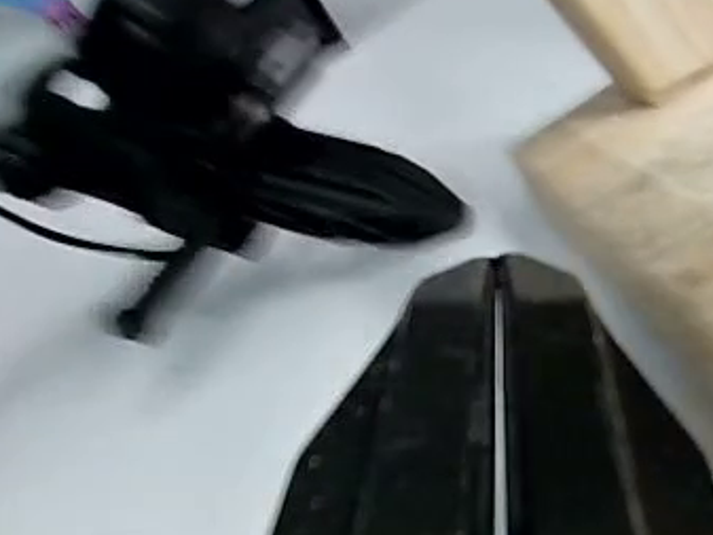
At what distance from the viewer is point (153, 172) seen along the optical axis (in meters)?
0.214

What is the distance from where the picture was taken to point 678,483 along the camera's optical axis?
5.6 cm

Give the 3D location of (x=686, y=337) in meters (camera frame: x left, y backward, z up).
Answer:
(-0.056, -0.103, -0.012)

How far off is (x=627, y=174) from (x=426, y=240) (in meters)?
0.068

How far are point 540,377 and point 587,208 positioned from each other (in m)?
0.080

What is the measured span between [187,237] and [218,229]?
0.012 m

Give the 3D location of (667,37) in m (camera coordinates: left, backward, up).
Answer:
(-0.071, -0.138, 0.054)

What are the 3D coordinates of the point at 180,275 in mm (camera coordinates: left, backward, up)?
(54, -217, -3)

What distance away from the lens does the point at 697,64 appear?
140 mm

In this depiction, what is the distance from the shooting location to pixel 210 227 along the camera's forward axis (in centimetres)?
21.5

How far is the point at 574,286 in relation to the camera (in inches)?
3.13

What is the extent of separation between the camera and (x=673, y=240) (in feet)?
0.363

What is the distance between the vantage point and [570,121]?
0.160 m

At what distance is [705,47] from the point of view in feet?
0.458

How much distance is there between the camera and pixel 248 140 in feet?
0.679
